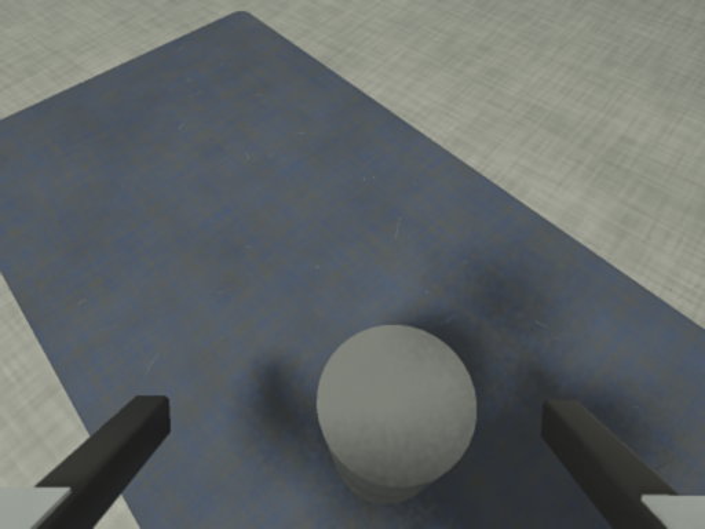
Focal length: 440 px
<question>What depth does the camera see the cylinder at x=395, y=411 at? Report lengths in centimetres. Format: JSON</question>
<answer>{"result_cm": 12.1}</answer>
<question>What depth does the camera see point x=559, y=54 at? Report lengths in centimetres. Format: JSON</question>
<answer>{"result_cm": 32.7}</answer>
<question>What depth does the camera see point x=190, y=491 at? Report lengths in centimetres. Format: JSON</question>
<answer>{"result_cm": 17.9}</answer>
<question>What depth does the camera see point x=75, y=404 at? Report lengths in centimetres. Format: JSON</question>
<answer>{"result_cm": 19.9}</answer>
